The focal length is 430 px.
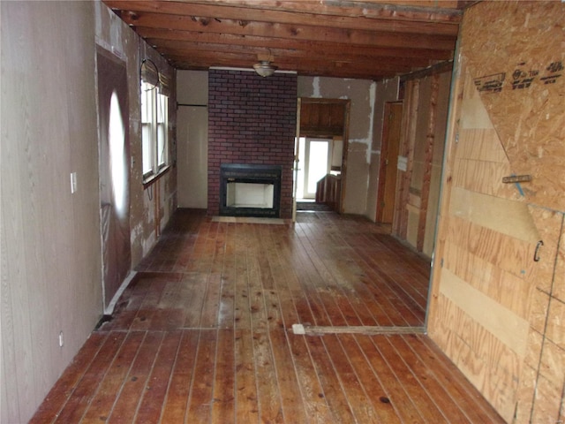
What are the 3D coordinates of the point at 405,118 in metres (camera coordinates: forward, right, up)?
(6.31, 1.81, 1.37)

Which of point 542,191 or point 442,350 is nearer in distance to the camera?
point 542,191

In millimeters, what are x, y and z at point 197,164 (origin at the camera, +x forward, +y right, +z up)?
(8016, -1590, 881)

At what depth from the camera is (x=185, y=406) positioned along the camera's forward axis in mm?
2367

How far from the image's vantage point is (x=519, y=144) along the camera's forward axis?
234 cm

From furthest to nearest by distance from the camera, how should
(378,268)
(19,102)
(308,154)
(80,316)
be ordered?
(308,154)
(378,268)
(80,316)
(19,102)

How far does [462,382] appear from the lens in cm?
273

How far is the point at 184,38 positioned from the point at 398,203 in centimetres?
381

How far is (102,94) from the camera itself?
3.32 metres

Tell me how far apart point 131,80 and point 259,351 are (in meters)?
2.95

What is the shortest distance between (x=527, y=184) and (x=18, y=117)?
2.55 m

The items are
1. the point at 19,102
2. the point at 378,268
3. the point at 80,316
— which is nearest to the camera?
the point at 19,102

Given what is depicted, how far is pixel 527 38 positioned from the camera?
2297 millimetres

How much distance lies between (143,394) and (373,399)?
1.33m

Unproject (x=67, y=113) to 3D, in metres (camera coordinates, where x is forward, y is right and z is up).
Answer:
(2.62, -1.31, 0.60)

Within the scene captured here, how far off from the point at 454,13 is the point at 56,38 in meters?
2.69

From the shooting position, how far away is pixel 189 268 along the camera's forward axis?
468cm

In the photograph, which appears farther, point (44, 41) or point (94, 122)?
point (94, 122)

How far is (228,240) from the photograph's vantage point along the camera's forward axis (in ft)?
19.5

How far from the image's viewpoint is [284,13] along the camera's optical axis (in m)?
3.53

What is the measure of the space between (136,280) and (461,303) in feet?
9.75

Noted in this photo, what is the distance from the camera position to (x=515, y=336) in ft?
7.68

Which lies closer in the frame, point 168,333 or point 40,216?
point 40,216
